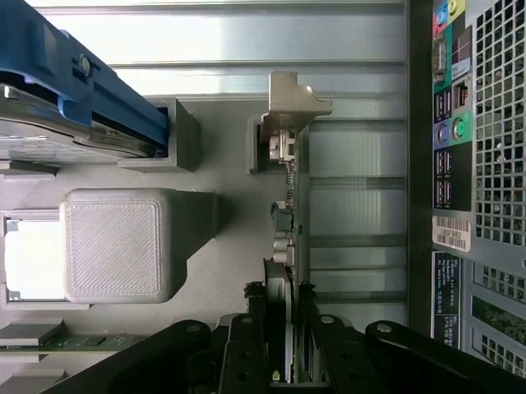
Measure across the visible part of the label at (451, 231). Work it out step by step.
True size ≈ 1.8 cm
Opposite edges: (449, 247), (453, 217)
Apparent size = √((453 − 449)² + (247 − 217)²) = 30 px
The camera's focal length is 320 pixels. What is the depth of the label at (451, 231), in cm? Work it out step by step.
Depth = focal length × true size / apparent size = 320 × 1.8 / 30 = 19.2 cm
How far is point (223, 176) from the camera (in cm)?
22.0
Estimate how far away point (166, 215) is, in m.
0.08
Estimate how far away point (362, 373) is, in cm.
7.6
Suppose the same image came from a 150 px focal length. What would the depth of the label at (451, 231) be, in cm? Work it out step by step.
Depth = focal length × true size / apparent size = 150 × 1.8 / 30 = 9.0 cm
